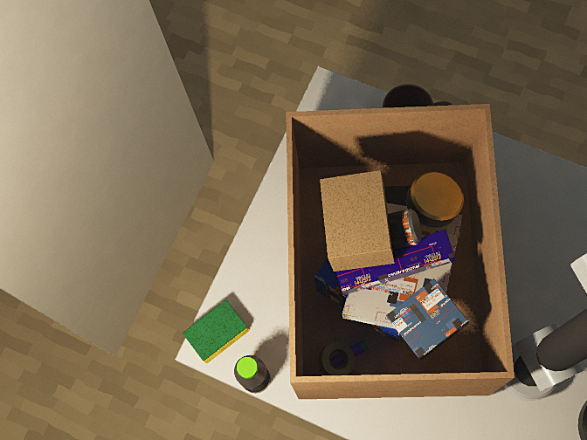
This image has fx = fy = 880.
1. Which one is deeper in the image, the sponge at x=216, y=332 or the spot at pixel x=314, y=435?
spot at pixel x=314, y=435
2. Which one is deeper in the image, the spot at pixel x=319, y=218 or the spot at pixel x=289, y=171?
spot at pixel x=319, y=218
3. Tell me the distance between the camera and the can at x=435, y=199. I need it in feet. Number only.
4.5
4. Between the spot at pixel x=281, y=70 and the spot at pixel x=345, y=326, which is further from where the shot was taken?
spot at pixel x=281, y=70
5. Report the depth value at the box at x=403, y=264. I need it in feet. Number only.
4.3
6. How much distance lies between the sponge at x=216, y=332 and the spot at pixel x=281, y=70, point to point (feet)? Number only.
4.2
